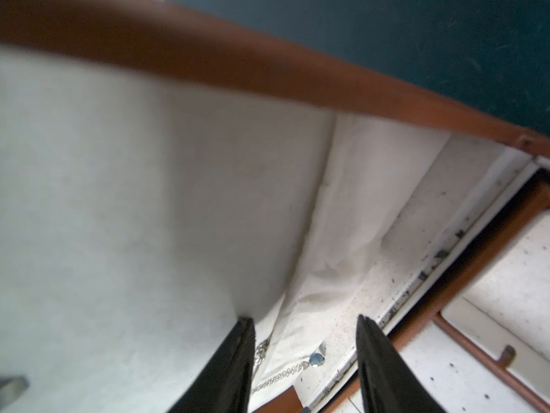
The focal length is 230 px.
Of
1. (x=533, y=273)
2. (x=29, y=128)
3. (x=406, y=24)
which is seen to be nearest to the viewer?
(x=29, y=128)

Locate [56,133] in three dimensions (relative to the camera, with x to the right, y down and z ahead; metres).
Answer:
(-0.037, -0.012, 0.043)

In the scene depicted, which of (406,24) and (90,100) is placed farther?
(406,24)

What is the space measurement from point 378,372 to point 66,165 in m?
0.09

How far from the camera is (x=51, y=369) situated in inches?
2.67

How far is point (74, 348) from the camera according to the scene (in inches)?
2.68

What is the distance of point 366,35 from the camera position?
0.15 metres

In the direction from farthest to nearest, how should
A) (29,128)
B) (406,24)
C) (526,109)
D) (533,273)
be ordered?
(406,24)
(526,109)
(533,273)
(29,128)

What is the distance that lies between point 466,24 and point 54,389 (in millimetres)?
215

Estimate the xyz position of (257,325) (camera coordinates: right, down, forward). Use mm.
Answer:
(-7, 51, 109)

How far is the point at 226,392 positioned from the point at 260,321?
33mm

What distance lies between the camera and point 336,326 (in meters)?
0.16

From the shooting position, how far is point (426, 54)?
0.13m

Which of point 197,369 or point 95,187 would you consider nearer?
point 95,187

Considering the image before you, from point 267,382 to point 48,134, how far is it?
0.17m

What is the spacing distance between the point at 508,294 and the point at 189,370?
139 millimetres

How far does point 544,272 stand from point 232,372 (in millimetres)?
121

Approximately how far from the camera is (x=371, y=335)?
8.0cm

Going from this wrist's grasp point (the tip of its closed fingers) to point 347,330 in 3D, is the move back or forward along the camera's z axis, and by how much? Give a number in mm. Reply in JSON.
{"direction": "forward", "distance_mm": 60}

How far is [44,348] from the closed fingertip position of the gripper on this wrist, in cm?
7.6

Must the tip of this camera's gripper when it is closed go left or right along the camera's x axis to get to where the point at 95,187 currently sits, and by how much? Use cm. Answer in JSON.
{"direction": "left", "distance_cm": 4.6}

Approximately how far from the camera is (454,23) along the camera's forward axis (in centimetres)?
11.4

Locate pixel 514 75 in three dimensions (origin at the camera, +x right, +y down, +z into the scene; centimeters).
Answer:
(11.9, -6.1, 10.2)

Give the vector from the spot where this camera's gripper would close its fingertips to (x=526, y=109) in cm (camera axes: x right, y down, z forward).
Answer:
(11.5, -9.4, 0.6)

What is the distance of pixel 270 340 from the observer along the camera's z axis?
0.405 feet

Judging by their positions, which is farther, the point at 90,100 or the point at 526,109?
the point at 526,109

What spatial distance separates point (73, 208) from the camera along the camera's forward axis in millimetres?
50
